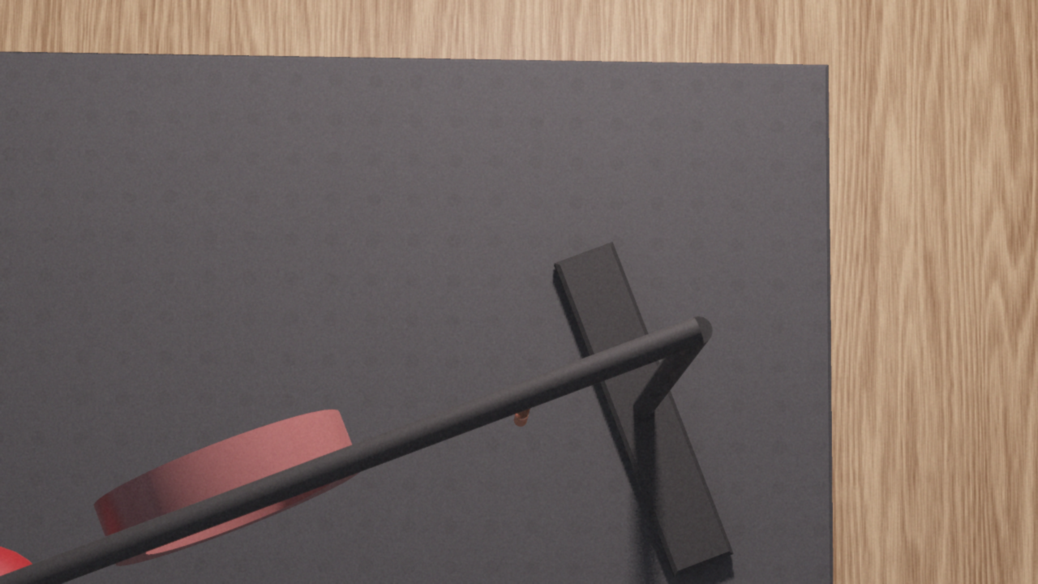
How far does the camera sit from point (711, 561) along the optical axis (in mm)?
1136

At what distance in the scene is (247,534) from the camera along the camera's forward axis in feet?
3.75

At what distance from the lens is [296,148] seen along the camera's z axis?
1.17 meters

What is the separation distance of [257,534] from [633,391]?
7.54 inches

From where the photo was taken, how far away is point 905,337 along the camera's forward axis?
5.871 feet

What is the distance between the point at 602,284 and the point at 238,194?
183 mm

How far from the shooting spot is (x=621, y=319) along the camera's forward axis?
1.15 meters

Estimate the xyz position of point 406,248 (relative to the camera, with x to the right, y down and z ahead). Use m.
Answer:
(-0.054, -0.021, 1.166)

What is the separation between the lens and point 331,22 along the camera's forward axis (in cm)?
181.6

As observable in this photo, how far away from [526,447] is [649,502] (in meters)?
0.07

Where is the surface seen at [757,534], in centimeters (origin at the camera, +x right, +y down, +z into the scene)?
(11.4, 11.6, 114.9)

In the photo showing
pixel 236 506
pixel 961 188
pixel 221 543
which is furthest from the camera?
pixel 961 188

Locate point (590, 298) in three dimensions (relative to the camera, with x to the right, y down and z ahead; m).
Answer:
(0.034, 0.003, 1.152)

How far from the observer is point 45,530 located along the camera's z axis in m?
1.14

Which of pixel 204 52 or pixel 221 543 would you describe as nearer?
pixel 221 543

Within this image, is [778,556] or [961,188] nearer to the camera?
[778,556]

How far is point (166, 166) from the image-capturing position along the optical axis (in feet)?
3.84

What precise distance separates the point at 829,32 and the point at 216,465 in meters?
1.04

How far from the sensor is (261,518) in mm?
966

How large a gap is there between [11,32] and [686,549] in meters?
0.88

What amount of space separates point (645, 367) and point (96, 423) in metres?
0.26

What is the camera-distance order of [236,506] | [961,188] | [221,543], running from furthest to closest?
[961,188]
[221,543]
[236,506]
